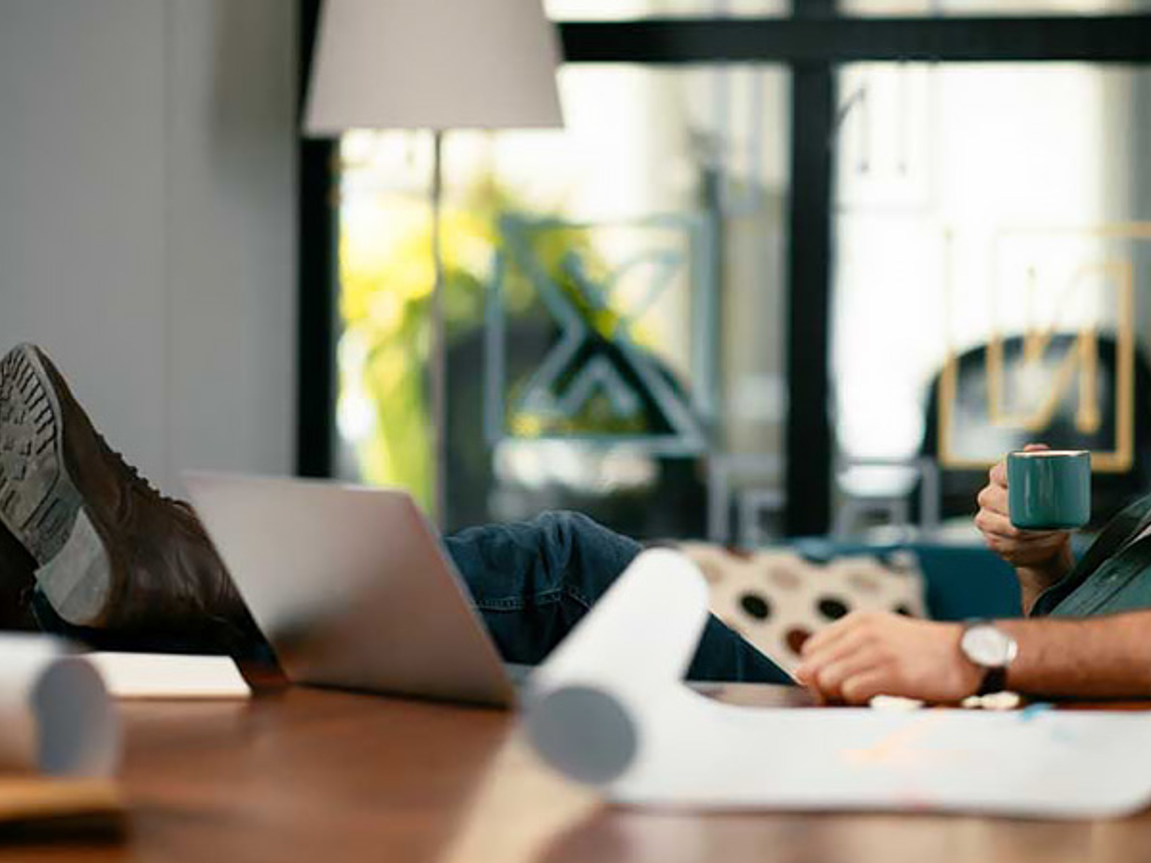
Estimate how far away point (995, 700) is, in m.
3.022
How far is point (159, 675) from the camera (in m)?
3.101
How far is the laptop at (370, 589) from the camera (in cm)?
300.1
